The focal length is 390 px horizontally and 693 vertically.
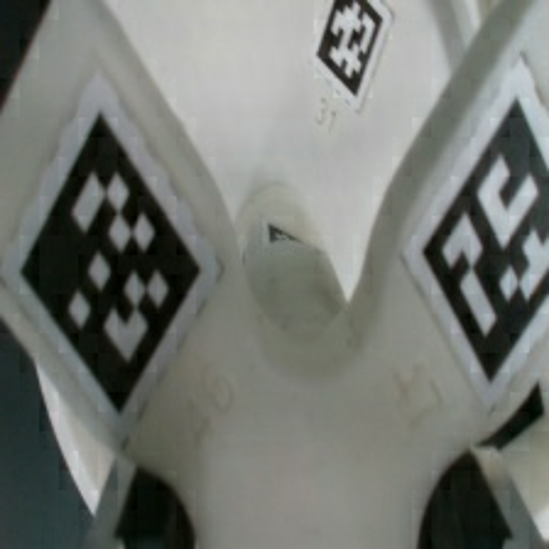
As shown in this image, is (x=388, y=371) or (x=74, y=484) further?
(x=74, y=484)

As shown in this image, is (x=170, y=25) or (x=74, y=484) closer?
(x=170, y=25)

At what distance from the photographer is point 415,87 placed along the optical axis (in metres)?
0.17

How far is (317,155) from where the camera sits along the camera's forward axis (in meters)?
0.17

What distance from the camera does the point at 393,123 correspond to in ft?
0.55

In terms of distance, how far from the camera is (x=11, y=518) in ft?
0.61

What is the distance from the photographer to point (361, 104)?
165 mm

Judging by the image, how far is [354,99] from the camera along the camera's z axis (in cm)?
16.5

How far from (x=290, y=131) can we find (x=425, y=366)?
11.0 centimetres

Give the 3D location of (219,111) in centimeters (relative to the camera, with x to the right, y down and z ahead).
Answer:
(-2.5, -3.7, 16.1)

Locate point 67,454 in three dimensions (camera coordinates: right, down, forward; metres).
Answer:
(-0.093, 0.046, 0.171)

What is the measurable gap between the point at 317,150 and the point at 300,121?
10 millimetres

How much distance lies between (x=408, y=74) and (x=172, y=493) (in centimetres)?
13.9

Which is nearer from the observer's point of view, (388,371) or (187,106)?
(388,371)

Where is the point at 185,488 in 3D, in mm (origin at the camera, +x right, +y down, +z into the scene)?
(-17, 22, 69)

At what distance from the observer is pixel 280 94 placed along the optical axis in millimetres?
162

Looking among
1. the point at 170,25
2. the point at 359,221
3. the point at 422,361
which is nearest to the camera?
the point at 422,361

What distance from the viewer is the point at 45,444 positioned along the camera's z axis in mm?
182

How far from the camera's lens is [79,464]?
17.1cm

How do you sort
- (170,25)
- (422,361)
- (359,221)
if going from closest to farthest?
1. (422,361)
2. (170,25)
3. (359,221)

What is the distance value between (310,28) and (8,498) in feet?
0.61

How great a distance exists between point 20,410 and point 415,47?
7.76 inches

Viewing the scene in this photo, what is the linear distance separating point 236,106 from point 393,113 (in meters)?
0.07
